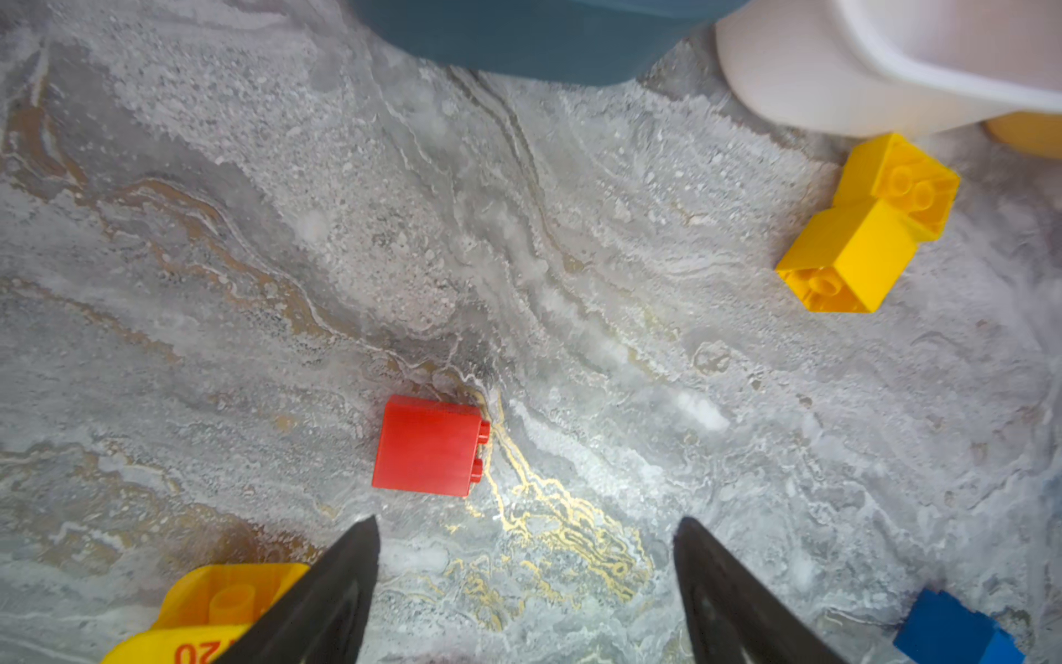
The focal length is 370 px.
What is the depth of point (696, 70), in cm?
17.9
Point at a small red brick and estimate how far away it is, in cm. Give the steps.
Location: (428, 451)
Edges: (379, 440), (478, 454)
Size in the image = sqrt((478 - 379)^2 + (454 - 440)^2) = 100 px
Real size: about 3.9 cm
Depth = focal length * real size / size in the image = 370 * 3.9 / 100 = 14.4 cm
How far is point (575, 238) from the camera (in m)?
0.172
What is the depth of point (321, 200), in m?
0.150
